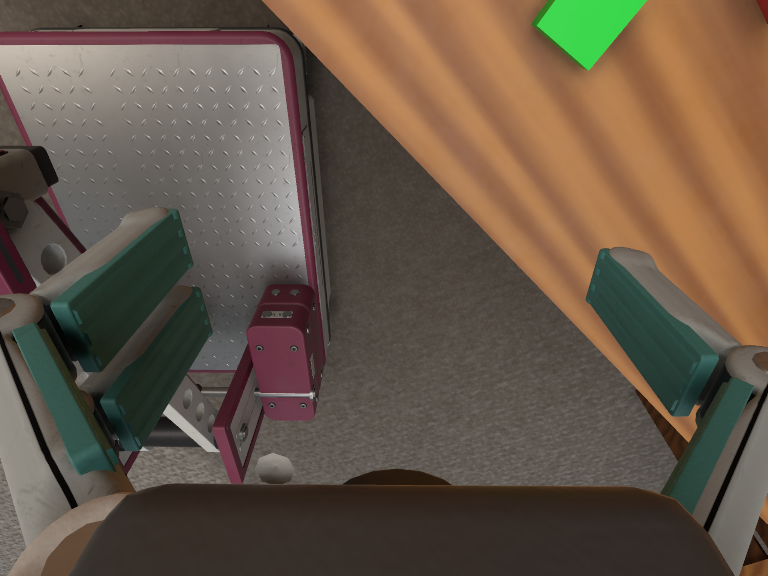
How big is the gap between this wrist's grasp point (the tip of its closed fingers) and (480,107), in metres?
0.21

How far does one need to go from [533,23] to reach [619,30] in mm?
50

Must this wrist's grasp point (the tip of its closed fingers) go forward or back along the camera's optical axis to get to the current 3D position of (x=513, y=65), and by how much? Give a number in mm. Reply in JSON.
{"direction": "forward", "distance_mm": 148}

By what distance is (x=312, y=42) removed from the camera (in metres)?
0.28

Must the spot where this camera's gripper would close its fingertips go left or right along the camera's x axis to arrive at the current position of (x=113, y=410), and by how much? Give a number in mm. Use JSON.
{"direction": "left", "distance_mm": 64}

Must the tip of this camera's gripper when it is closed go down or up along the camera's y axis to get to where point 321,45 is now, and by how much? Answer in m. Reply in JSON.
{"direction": "up", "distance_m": 0.151}

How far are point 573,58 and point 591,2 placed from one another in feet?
0.10

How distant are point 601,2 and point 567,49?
0.091 ft

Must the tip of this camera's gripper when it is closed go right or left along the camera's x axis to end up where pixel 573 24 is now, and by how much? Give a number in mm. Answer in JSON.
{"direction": "right", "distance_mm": 109}

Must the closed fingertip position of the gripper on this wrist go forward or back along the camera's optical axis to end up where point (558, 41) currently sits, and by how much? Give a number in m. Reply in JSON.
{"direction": "forward", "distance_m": 0.128}

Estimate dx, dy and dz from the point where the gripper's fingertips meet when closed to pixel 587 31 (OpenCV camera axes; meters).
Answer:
(0.119, -0.149, 0.125)

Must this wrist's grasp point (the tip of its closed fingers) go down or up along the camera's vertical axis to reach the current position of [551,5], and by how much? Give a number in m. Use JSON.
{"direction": "up", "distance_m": 0.160}

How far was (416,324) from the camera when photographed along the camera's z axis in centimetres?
136.0

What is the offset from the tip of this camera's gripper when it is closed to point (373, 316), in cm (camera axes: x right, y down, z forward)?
(-3.6, 9.3, 121.3)

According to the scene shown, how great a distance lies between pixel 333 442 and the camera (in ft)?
5.58

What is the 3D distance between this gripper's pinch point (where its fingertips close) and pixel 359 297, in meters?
1.18

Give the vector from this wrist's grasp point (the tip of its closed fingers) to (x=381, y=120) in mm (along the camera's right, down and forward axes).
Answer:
(-5, -113, 169)

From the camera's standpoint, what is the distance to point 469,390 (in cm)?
152.1

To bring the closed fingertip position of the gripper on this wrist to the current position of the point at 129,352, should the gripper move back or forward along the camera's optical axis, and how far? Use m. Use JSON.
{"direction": "back", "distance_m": 0.025}

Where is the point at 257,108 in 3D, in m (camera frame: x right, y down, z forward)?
(-0.229, -0.325, 0.783)
